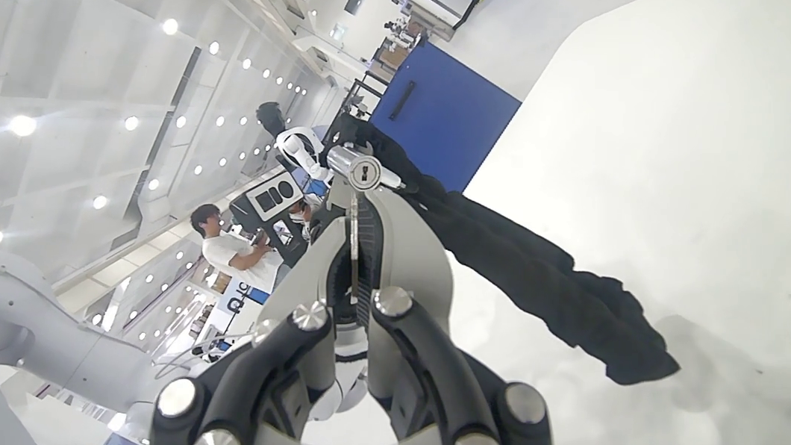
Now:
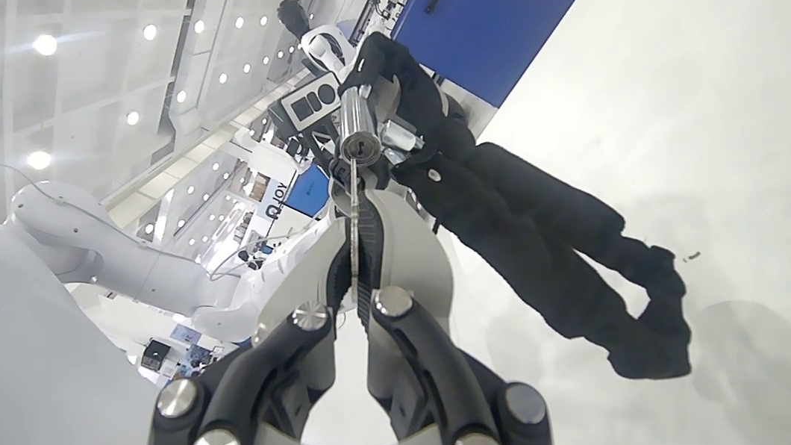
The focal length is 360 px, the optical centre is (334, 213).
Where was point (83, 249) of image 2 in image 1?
[17, 326]
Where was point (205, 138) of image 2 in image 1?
[172, 226]
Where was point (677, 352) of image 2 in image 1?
moved
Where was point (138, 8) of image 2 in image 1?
[123, 101]
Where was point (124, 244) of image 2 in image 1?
[62, 323]
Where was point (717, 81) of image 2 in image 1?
[648, 172]
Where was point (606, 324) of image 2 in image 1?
moved
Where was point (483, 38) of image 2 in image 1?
[440, 143]
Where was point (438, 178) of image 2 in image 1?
moved
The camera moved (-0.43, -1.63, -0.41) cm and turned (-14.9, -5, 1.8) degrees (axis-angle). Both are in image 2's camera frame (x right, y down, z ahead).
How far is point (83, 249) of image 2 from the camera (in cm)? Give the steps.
In image 1: (17, 326)
Lens distortion: too large to triangulate
Estimated depth: about 49.2 cm
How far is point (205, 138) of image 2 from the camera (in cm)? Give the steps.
In image 1: (172, 226)
Lens distortion: small
With the camera's turn undone = (172, 226) rotated by (14.9, 5, -1.8) degrees = (204, 137)
Parallax in x = 204 - 205 = -1 px, too small to triangulate
Estimated depth: about 575.7 cm
